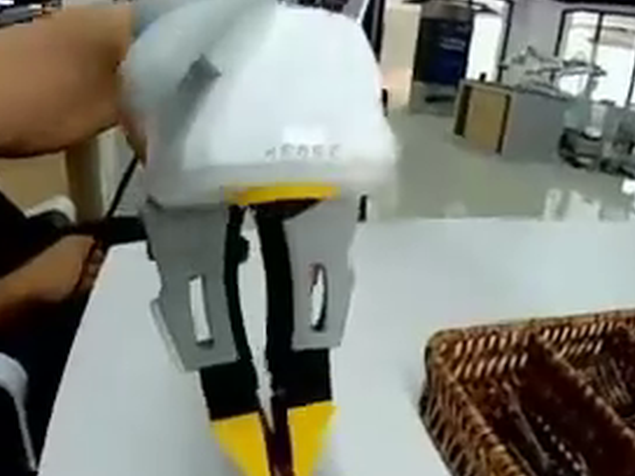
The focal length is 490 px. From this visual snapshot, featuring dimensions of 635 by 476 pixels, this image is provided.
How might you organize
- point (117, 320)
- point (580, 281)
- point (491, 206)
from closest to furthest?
1. point (117, 320)
2. point (580, 281)
3. point (491, 206)

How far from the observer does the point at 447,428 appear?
0.262m

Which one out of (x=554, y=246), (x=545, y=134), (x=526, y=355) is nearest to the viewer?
(x=526, y=355)

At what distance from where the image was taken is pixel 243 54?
118 mm

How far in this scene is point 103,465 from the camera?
26.3 centimetres

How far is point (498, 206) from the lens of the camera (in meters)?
3.305

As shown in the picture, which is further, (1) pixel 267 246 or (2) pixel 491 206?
(2) pixel 491 206

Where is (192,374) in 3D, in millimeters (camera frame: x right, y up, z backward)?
(-95, -96, -348)

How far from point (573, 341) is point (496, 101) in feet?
16.025

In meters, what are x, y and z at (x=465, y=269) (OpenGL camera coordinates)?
(0.162, -0.032, -0.524)

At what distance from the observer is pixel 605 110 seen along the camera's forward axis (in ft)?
15.117

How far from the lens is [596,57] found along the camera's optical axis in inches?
192.77

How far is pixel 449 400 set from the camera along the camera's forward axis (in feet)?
0.852

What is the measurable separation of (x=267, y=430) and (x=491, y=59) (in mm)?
6183

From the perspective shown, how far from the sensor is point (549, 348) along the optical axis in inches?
11.57

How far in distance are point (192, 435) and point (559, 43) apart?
6.266 metres

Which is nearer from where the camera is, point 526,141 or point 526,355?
point 526,355

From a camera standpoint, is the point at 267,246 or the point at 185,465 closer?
the point at 267,246

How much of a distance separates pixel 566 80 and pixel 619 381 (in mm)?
5663

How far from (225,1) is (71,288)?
593 millimetres

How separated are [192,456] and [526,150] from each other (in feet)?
16.604

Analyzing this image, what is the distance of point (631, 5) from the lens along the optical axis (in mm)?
4410

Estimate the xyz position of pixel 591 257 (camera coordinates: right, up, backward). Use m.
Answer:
(0.356, -0.015, -0.578)
